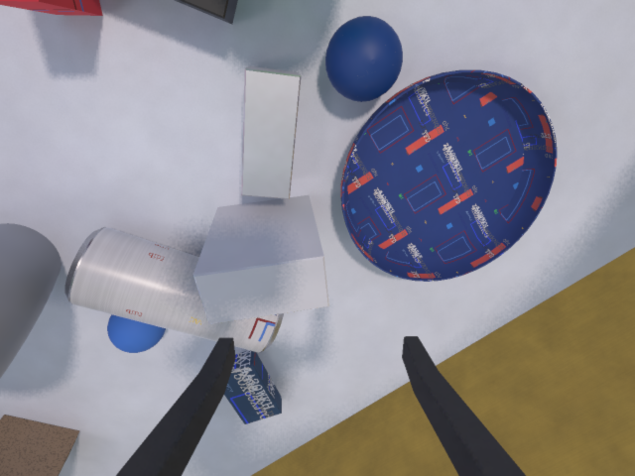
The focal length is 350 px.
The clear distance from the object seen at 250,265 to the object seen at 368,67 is 0.07 m.
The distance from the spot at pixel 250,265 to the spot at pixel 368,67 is 0.12 m.
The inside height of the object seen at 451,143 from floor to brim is 0.02 m.
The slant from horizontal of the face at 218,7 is 1 deg.
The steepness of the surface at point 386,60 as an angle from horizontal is 21 deg.
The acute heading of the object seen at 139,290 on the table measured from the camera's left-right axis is 26 deg.
